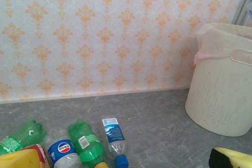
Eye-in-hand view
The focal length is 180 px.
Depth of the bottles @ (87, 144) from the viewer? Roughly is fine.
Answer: The camera's distance to the bottles @ (87, 144) comes out to 40 cm.
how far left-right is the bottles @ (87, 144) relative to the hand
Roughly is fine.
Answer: The horizontal offset in the image from the tool tip to the bottles @ (87, 144) is 8 cm left.
